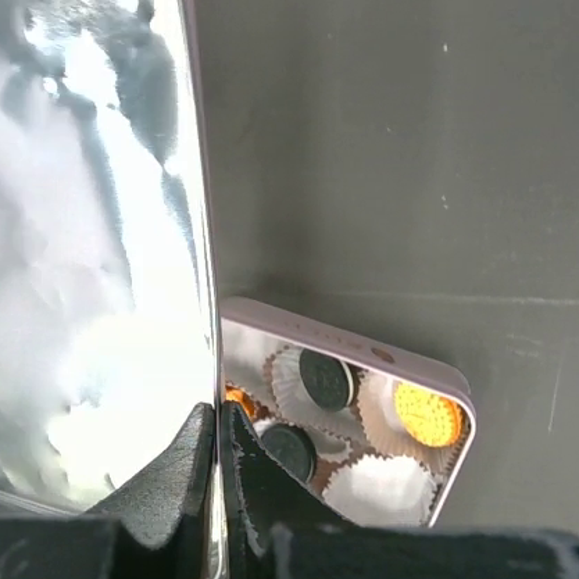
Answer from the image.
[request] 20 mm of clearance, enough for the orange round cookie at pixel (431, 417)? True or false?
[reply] false
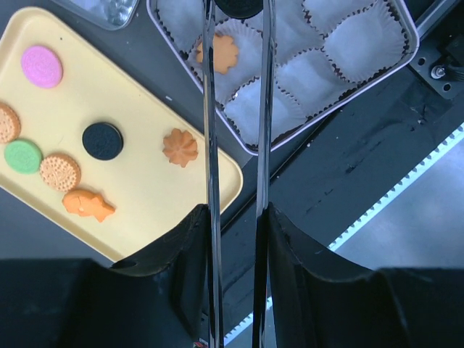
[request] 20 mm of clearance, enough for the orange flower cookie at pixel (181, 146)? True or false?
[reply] false
